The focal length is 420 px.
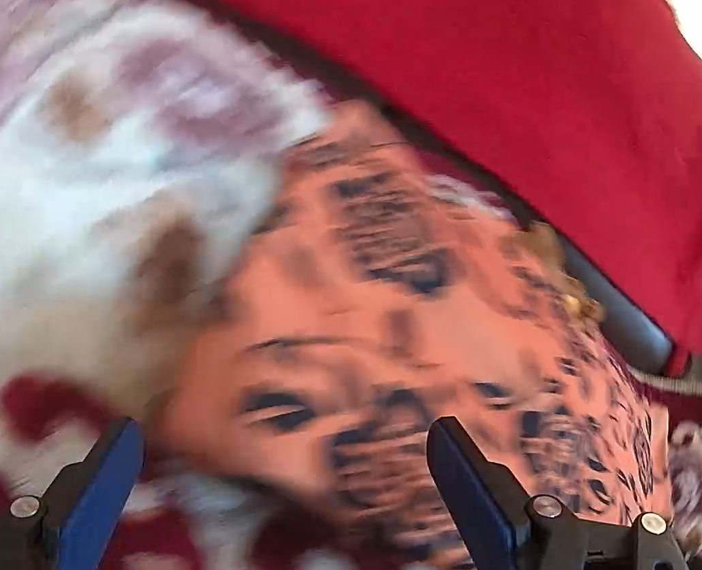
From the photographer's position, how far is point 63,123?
0.148m

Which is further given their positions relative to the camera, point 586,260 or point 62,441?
point 586,260

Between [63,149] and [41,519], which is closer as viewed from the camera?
[41,519]

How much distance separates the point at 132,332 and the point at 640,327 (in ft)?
2.191

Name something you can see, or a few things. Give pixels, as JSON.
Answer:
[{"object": "garment", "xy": [420, 332]}]

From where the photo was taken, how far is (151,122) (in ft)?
0.615

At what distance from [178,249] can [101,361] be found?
6.2cm

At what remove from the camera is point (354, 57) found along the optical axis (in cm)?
41.0

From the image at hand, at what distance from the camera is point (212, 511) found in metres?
0.118

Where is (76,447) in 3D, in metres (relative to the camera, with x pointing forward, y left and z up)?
(0.101, 0.083, -0.050)

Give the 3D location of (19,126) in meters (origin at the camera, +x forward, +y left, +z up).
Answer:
(0.129, 0.139, 0.073)

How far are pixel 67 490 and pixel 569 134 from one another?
22.28 inches

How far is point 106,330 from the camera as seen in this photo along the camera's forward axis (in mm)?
128

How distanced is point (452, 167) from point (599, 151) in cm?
23.6

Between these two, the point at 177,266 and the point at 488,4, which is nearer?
the point at 177,266

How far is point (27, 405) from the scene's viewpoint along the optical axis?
0.315ft

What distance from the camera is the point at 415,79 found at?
16.68 inches

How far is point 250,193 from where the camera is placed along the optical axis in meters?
0.214
